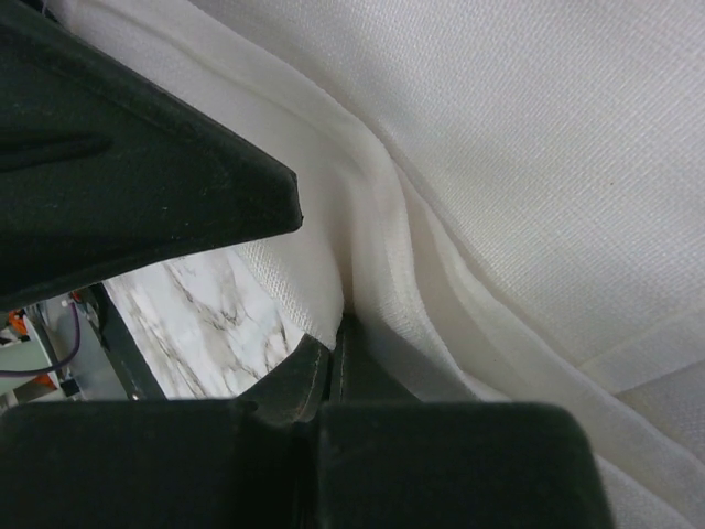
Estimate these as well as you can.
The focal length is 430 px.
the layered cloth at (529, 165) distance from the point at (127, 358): 0.469 metres
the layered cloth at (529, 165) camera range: 0.095 metres
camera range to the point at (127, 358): 0.452 metres
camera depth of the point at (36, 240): 0.077 metres
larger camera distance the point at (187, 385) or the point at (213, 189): The point at (187, 385)
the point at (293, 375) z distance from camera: 0.091 metres
